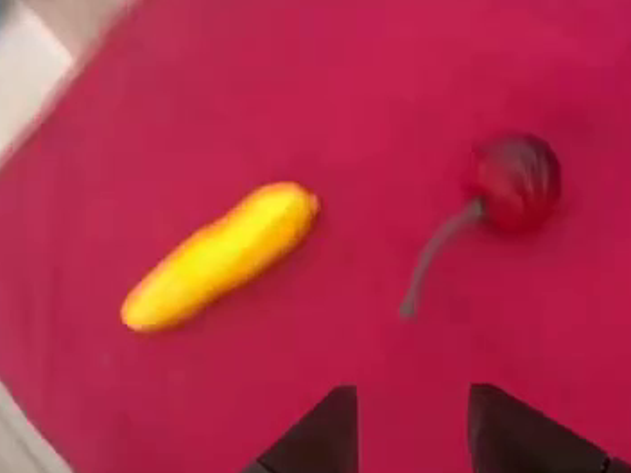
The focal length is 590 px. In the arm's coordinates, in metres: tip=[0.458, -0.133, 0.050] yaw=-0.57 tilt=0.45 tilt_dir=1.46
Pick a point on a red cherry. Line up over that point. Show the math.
Red cherry: at (517, 174)
Going straight down, the gripper lands at: (436, 382)
Gap right in the image ≈ 0.021 m
Gap up in the image ≈ 0.053 m
Image right, in the arm's axes = (cos(yaw), sin(yaw)) = (cos(-0.57), sin(-0.57)) = (0.842, -0.540)
Image up, in the arm's axes = (-sin(yaw), cos(yaw)) = (0.540, 0.842)
Move = gap right * image right + gap up * image up = 0.021 * (0.842, -0.540) + 0.053 * (0.540, 0.842) = (0.046, 0.033) m
Target = tip + move = (0.458, -0.133) + (0.046, 0.033) = (0.504, -0.100) m
Distance to move = sqrt(0.046^2 + 0.033^2) = 0.057 m
Lined up before moving (within 0.02 m)? 0.057 >= 0.02, so no
